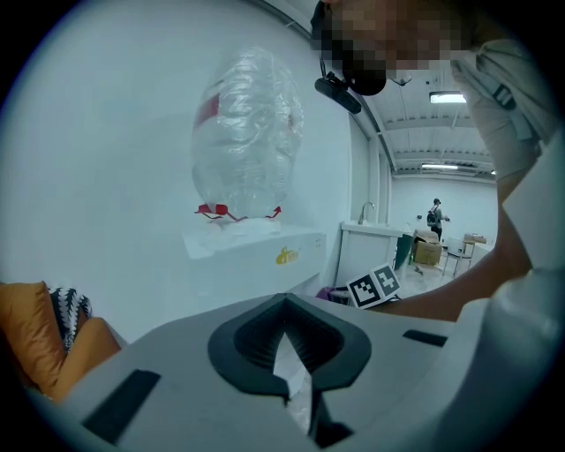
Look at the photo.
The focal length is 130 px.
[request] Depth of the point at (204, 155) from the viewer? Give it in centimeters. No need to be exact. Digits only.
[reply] 21
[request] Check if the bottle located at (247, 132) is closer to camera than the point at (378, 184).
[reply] Yes
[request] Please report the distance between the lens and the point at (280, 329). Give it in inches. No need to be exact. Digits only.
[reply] 4
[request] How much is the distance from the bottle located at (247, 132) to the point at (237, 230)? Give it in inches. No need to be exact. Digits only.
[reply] 7
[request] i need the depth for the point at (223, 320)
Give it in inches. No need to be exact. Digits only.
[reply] 3
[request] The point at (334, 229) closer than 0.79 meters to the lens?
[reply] No
